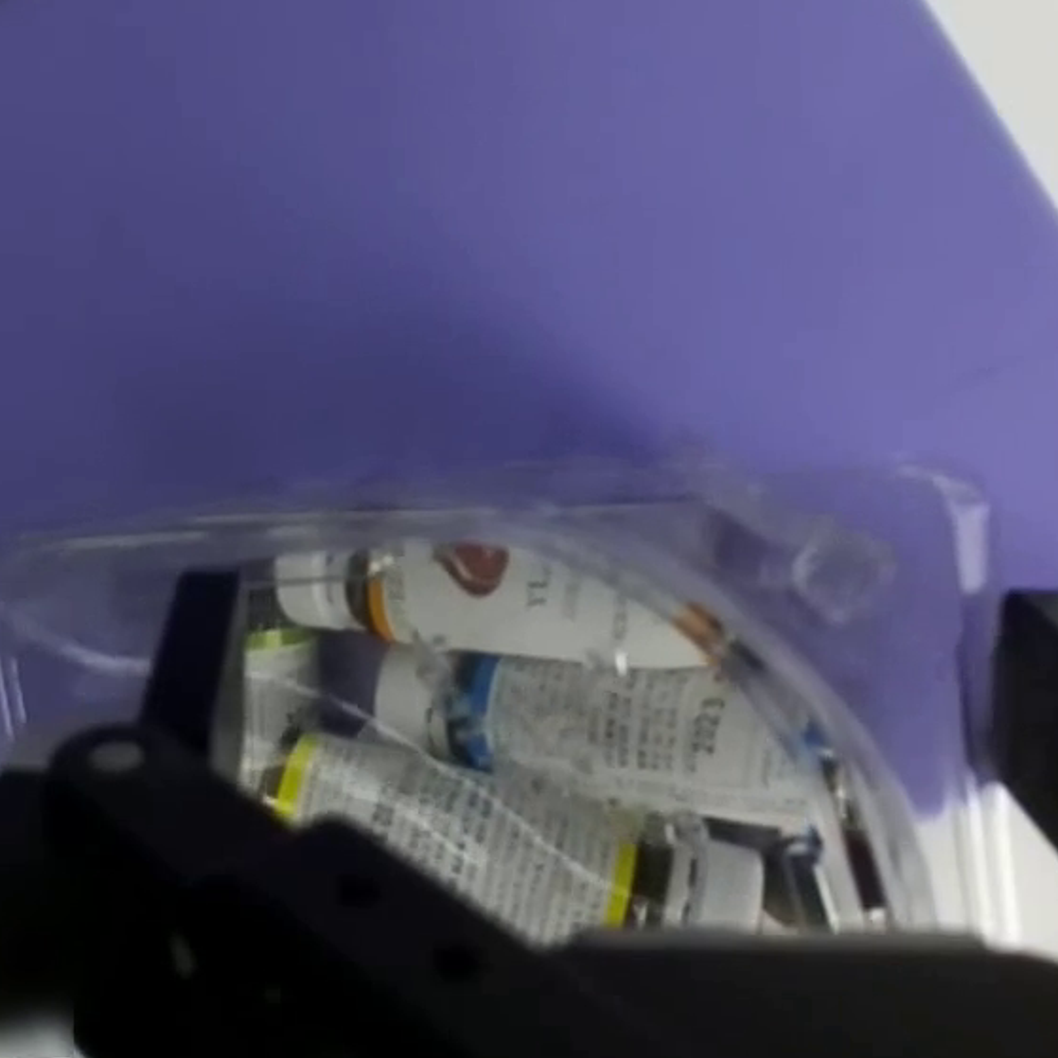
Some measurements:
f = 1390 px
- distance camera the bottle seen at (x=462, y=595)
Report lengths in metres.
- 0.219 metres.
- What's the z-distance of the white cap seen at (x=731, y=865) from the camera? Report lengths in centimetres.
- 21.3 centimetres.
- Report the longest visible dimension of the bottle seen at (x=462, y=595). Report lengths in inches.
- 2.9 inches.
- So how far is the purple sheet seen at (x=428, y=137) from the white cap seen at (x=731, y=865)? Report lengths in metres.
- 0.126 metres.
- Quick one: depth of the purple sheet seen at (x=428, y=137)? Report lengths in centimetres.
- 23.0 centimetres.
